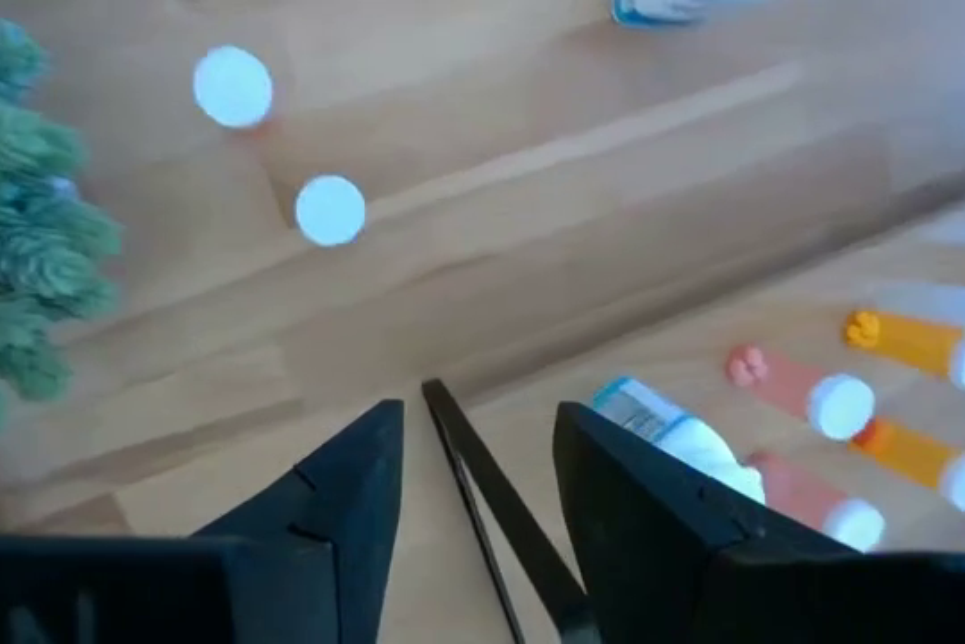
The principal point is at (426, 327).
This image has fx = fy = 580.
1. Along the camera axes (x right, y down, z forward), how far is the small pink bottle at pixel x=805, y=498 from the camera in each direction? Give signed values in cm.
(19.3, 8.7, 29.1)
